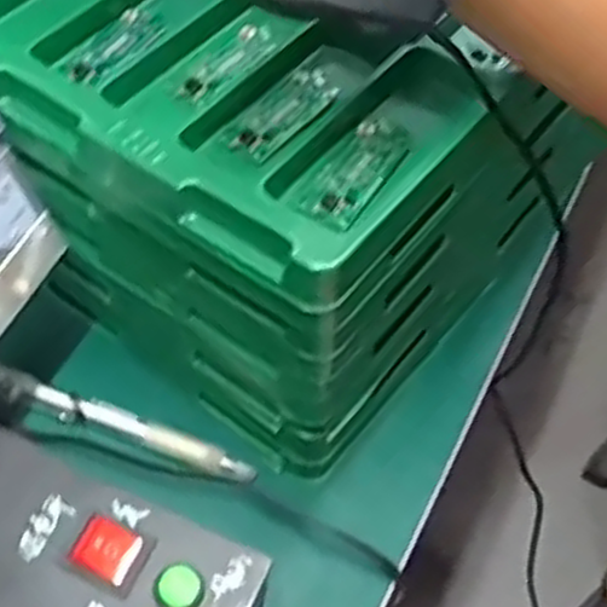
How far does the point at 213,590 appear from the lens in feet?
1.099

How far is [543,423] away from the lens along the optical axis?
139.9cm

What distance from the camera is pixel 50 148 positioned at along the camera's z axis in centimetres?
37.1

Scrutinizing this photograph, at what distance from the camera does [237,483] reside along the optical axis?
415mm

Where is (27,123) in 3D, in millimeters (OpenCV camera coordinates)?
(-117, -76, 372)

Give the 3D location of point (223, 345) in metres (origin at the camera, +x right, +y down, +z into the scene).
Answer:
(-0.035, 0.018, 0.390)

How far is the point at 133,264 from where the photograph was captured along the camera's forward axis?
393 millimetres

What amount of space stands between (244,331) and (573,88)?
0.158 metres

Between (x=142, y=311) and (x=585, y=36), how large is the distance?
216 mm

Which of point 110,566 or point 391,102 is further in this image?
point 391,102

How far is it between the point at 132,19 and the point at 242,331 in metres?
0.154

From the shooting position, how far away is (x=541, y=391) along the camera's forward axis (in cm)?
142.7

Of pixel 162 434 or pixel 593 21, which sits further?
pixel 162 434

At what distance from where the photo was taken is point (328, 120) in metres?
0.380

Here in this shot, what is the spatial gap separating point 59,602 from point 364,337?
0.517 feet

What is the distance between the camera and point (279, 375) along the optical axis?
0.378 metres

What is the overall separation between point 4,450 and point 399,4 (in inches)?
8.93

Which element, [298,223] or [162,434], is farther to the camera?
[162,434]

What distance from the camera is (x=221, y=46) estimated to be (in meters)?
0.399

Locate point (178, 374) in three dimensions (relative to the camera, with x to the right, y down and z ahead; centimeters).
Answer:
(-6.1, 3.4, 43.0)

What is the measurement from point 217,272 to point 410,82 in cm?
12.4
